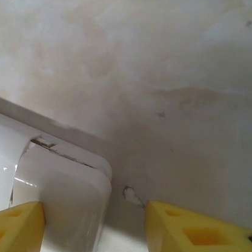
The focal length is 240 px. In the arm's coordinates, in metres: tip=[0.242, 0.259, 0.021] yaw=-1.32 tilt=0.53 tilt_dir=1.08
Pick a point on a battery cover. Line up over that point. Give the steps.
Battery cover: at (63, 199)
Spot straight below the gripper: (94, 212)
Offset right in the picture ~ -0.009 m
Offset up in the picture ~ 0.008 m
Picture right, in the arm's axes = (cos(yaw), sin(yaw)) = (cos(-1.32), sin(-1.32)) = (0.248, -0.969)
Picture up, in the arm's axes = (-sin(yaw), cos(yaw)) = (0.969, 0.248)
Move = offset right * picture right + offset up * picture up = -0.009 * (0.248, -0.969) + 0.008 * (0.969, 0.248) = (0.006, 0.011) m
Target = tip + move = (0.242, 0.259) + (0.006, 0.011) = (0.248, 0.270) m
Length of the move = sqrt(0.006**2 + 0.011**2) = 0.013 m
Lined up to begin with (within 0.02 m)? 0.013 < 0.02, so yes
